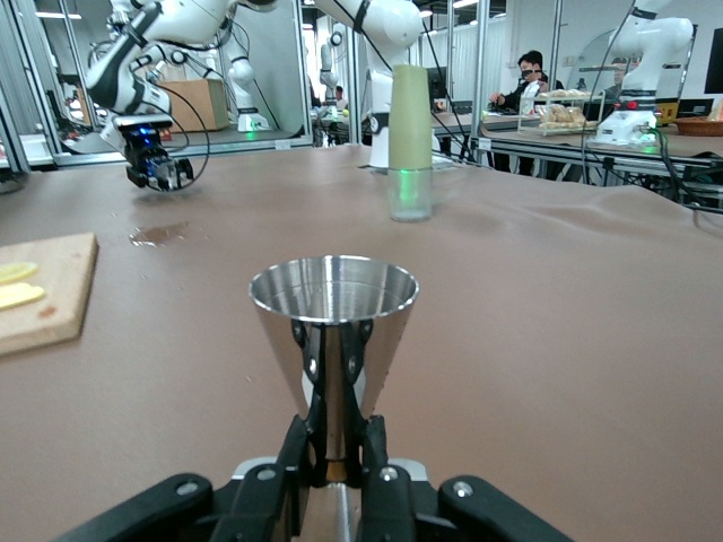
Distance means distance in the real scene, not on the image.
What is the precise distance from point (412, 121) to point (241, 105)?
2.583 meters

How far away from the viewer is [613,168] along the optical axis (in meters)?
1.496

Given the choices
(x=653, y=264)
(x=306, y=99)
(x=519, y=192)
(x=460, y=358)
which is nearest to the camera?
(x=460, y=358)

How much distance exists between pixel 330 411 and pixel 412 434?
0.162m

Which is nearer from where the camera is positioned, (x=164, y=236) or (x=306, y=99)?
(x=164, y=236)

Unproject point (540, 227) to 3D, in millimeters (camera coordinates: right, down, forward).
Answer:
(261, -72, 651)

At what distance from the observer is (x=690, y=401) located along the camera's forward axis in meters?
0.284

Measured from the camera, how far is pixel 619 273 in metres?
0.482

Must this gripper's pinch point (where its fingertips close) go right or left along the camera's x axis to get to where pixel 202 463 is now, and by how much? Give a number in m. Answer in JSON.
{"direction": "left", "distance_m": 0.084}

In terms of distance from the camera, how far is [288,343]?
11.4 cm

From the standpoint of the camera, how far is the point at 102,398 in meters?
0.313

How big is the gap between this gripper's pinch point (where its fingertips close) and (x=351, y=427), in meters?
0.043

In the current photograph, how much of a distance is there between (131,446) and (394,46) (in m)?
1.037

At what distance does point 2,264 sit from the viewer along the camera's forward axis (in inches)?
21.37

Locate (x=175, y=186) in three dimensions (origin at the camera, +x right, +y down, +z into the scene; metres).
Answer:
(-0.442, -0.207, 1.016)

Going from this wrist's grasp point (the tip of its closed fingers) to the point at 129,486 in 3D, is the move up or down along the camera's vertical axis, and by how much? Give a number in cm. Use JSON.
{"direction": "down", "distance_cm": 5.4}

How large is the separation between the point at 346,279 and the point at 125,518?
0.088 metres

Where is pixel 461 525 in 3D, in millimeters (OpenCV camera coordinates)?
(22, 58, 101)

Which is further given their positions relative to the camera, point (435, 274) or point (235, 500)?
point (435, 274)

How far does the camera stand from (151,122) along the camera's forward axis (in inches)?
36.94

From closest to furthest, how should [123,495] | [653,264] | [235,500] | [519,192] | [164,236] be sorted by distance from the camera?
[235,500], [123,495], [653,264], [164,236], [519,192]

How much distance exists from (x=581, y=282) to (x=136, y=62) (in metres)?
0.985

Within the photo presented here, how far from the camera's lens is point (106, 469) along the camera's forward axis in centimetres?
25.1

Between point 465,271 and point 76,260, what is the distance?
1.584 ft

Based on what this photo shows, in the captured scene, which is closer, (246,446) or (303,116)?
(246,446)

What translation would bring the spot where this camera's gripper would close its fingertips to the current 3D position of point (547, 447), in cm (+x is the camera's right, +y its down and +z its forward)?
(11.6, 3.8, 8.8)

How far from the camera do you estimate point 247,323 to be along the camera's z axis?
411 mm
